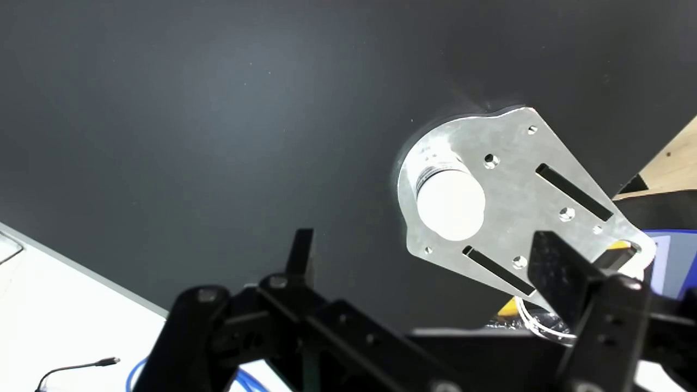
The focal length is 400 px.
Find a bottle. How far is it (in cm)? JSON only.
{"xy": [451, 205], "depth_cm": 32.6}
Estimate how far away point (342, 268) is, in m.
0.473
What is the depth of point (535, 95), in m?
0.390
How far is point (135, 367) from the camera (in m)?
0.552
